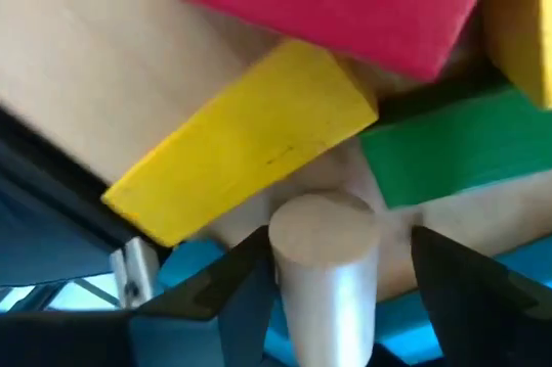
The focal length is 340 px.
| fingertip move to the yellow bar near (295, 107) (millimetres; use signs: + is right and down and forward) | (-16, -46, -22) |
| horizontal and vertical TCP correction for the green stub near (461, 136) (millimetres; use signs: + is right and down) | (+20, -40) |
